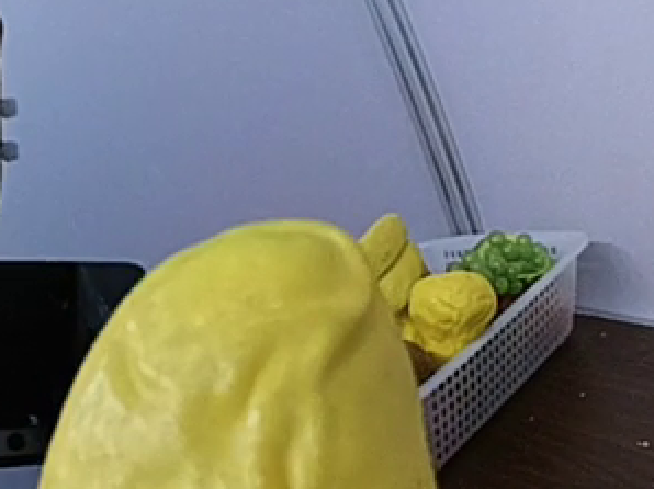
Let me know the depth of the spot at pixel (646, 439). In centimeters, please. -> around 56.6 cm
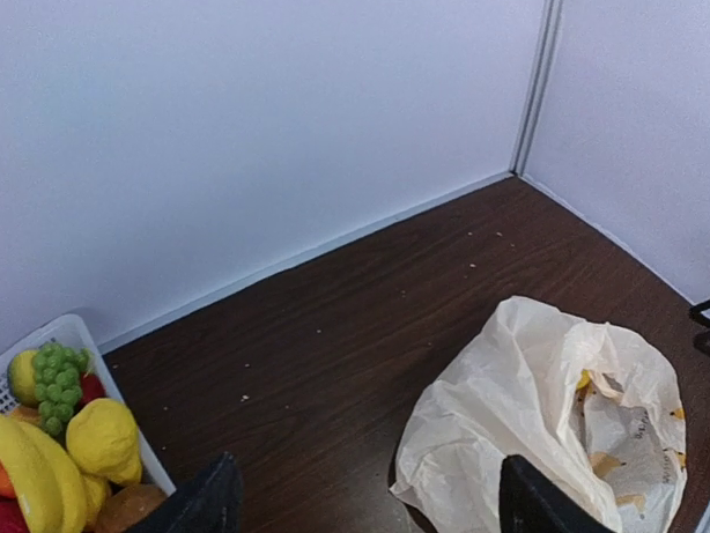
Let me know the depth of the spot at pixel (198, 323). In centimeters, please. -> around 54.7 cm
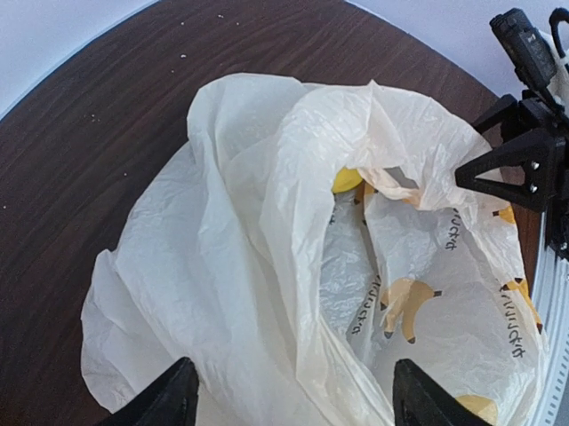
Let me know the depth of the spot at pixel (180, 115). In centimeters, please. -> around 29.1 cm
